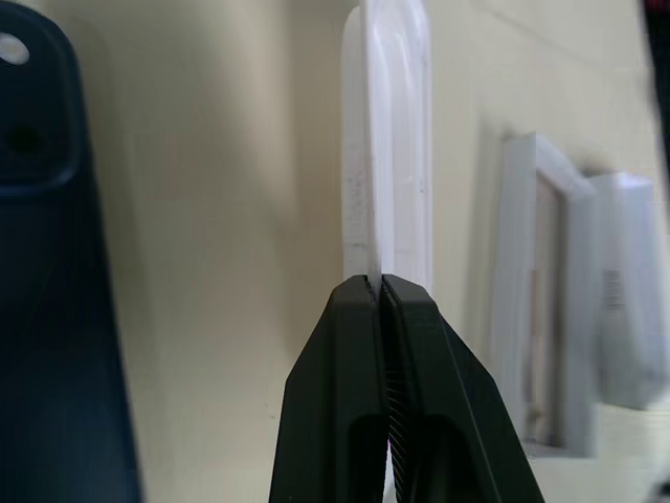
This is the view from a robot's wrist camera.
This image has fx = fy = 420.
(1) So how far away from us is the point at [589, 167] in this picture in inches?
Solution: Its depth is about 11.7 in.
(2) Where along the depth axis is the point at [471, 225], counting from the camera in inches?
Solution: Maybe 7.8 in.
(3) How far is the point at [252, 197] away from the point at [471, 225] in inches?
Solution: That's roughly 4.6 in.
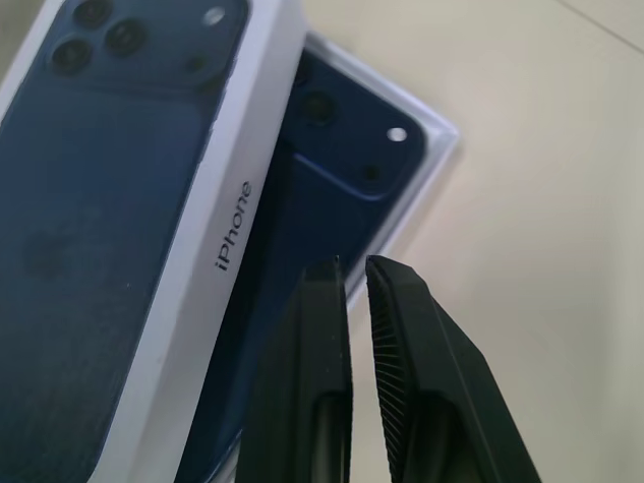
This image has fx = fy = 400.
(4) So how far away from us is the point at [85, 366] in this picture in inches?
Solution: Its depth is about 3.7 in.
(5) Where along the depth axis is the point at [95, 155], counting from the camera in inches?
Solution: Maybe 4.2 in.
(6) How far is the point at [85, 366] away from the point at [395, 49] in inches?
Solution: That's roughly 6.4 in.
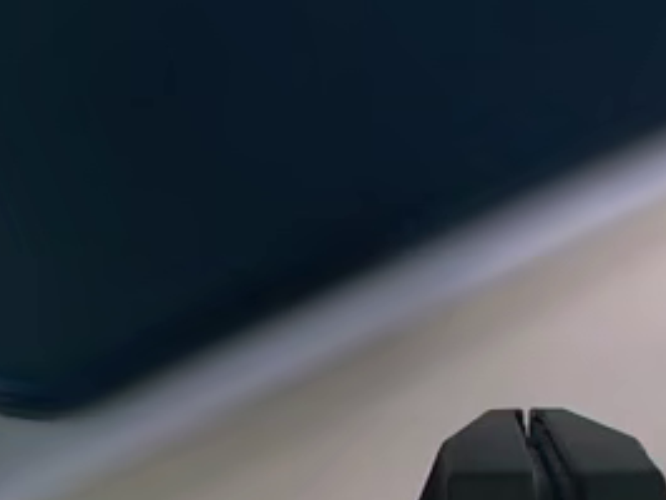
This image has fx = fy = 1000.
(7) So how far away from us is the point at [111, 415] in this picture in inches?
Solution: Its depth is about 4.8 in.
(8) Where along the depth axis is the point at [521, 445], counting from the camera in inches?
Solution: Maybe 3.2 in.
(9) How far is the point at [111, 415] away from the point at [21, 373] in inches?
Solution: That's roughly 0.5 in.
